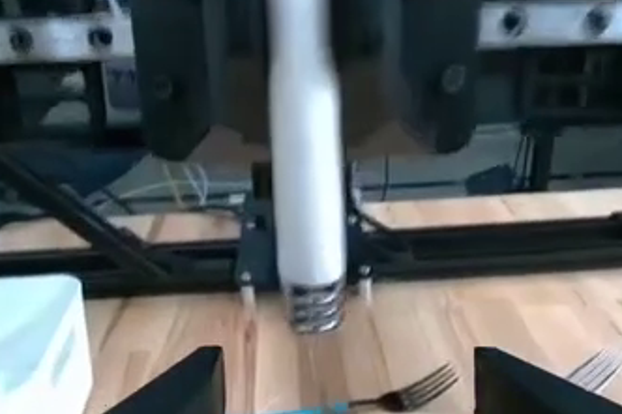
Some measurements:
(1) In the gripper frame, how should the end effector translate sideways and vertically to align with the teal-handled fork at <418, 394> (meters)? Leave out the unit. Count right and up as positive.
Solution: [0.075, -0.184]
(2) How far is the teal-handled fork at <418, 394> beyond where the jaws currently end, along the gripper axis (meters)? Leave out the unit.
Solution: 0.277
